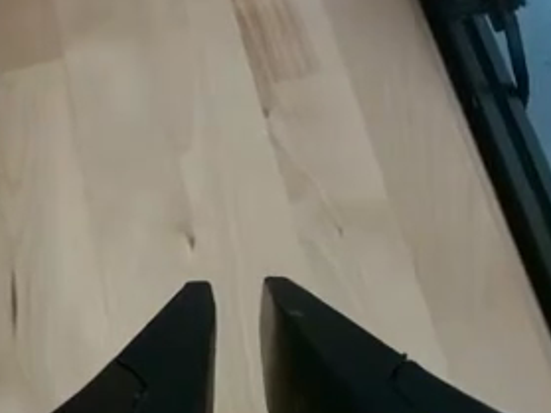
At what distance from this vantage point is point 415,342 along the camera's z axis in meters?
0.297

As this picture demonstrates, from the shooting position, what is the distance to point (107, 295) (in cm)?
28.9

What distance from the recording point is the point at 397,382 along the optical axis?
0.242 feet

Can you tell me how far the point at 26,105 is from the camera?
315 millimetres

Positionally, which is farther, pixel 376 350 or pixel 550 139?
pixel 550 139

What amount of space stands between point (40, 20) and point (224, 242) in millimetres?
159

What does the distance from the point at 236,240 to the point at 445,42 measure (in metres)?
0.152

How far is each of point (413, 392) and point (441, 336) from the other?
23.8cm

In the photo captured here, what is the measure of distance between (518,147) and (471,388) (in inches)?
4.62

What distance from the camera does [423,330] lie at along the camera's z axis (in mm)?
299

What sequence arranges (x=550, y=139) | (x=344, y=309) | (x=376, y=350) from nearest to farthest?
(x=376, y=350) < (x=344, y=309) < (x=550, y=139)

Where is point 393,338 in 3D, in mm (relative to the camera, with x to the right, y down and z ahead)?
(51, 59, 297)

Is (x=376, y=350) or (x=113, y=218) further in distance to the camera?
(x=113, y=218)

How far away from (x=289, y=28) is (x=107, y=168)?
0.121m

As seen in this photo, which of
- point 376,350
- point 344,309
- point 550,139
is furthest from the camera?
point 550,139

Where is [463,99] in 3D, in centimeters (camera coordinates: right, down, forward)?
(9.2, -5.4, 34.1)

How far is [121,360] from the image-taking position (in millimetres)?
74

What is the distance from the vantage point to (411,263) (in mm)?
308

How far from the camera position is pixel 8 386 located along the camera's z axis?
27.2 centimetres

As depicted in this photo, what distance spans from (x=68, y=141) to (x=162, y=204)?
0.059m

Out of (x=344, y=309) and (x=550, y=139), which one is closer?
(x=344, y=309)

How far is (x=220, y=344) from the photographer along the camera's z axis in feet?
0.943

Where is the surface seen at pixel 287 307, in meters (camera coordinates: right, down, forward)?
(0.001, 0.015, 0.096)
